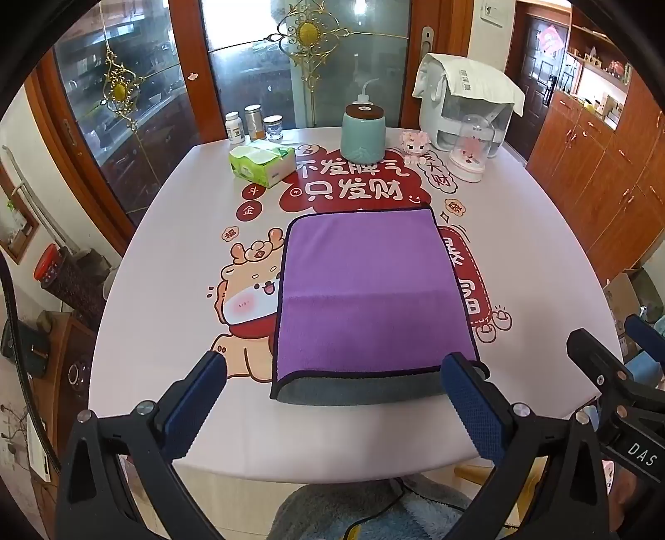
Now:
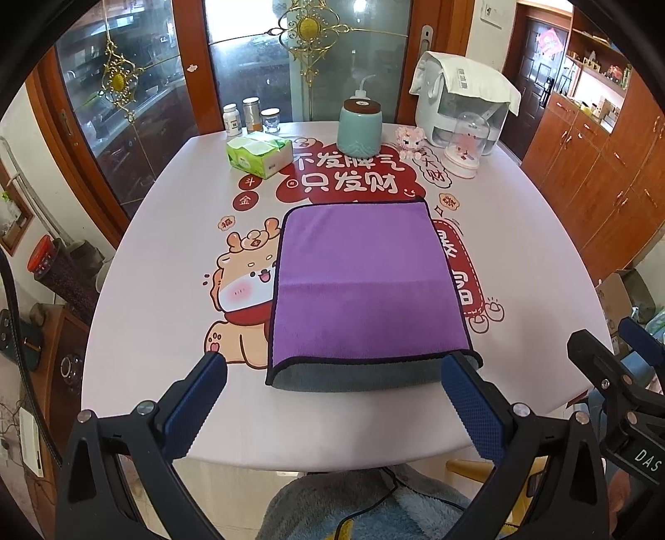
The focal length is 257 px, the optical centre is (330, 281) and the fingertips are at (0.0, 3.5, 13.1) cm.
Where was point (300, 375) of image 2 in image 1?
[304, 389]
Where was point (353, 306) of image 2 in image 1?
[359, 318]
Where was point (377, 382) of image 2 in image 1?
[383, 395]
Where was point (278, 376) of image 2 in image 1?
[283, 390]
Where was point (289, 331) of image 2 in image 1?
[294, 345]
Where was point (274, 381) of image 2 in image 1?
[279, 395]
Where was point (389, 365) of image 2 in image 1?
[395, 378]
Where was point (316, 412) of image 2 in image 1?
[321, 424]
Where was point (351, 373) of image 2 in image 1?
[356, 387]
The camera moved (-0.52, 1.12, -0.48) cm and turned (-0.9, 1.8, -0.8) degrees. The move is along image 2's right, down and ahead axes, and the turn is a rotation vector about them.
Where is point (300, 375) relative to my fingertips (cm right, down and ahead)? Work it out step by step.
Same point in image 1: (304, 389)
Lens distortion: small
Without the rotation = (304, 389) rotated by (0.9, -1.8, 0.8) degrees = (295, 384)
Disparity in y = 384 - 375 = 9 px, too small to triangulate
Depth ≈ 29.8 cm
Right of the camera ≈ -3.8 cm
Down from the camera ≈ 11.5 cm
From the fingertips = (right, down, depth) - fingertips = (-3.8, 11.5, 29.8) - (0.0, 3.5, 13.1) = (-3.8, 8.0, 16.7) cm
Between the fingers? no
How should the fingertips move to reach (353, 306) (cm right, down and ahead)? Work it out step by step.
Same point in image 1: (359, 318)
Lens distortion: small
Without the rotation = (359, 318) rotated by (0.9, -1.8, 0.8) degrees = (350, 314)
Disparity in y = 314 - 306 = 8 px, too small to triangulate
Depth ≈ 36.9 cm
Right of the camera = (x - centre x) × depth / focal length = (353 - 330) × 36.9 / 257 = 3.3 cm
Down from the camera = (y - centre y) × depth / focal length = (306 - 281) × 36.9 / 257 = 3.6 cm
From the fingertips = (right, down, depth) - fingertips = (3.3, 3.6, 36.9) - (0.0, 3.5, 13.1) = (3.3, 0.1, 23.8) cm
Between the fingers? no
